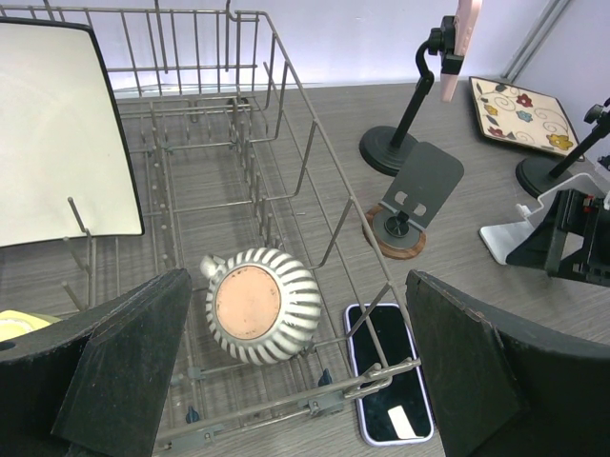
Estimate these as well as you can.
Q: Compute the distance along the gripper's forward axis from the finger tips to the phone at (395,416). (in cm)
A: 1.4 centimetres.
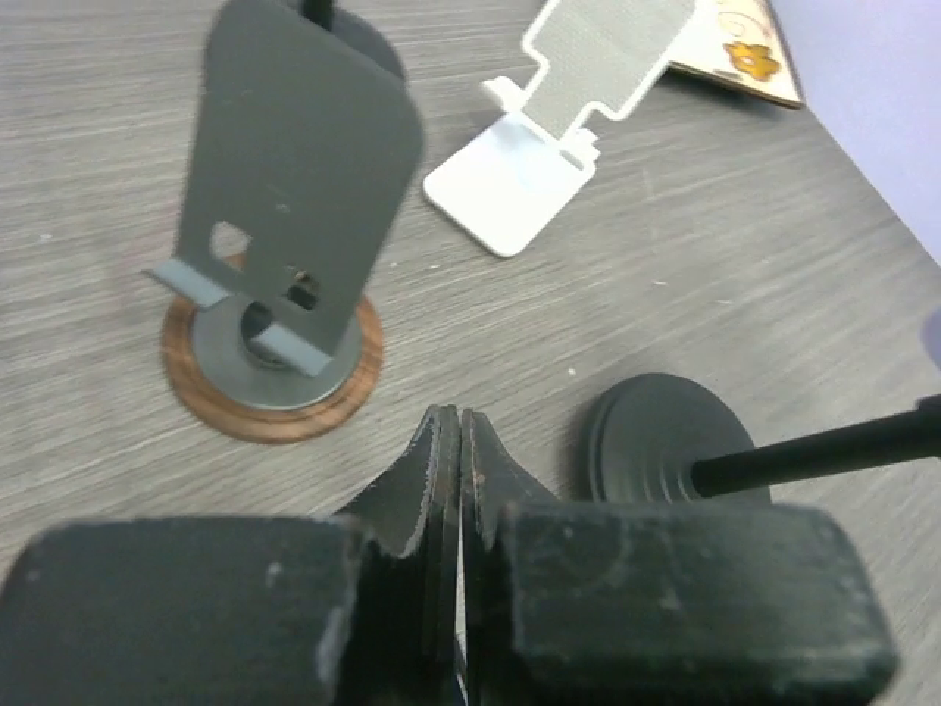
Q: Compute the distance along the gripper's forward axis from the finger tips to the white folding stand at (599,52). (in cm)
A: 21.5 centimetres.
